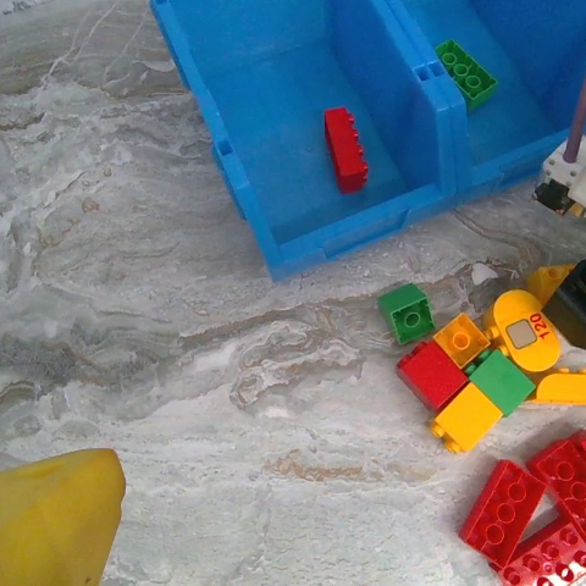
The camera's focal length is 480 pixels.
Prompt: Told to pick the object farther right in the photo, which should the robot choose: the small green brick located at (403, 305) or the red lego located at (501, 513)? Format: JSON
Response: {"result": "the red lego"}

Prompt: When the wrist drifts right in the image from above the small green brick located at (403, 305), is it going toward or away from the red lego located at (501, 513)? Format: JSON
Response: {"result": "toward"}

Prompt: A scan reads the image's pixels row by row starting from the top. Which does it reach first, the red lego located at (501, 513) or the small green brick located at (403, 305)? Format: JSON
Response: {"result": "the small green brick"}

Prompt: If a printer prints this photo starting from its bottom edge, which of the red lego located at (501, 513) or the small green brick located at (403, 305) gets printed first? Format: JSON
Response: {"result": "the red lego"}

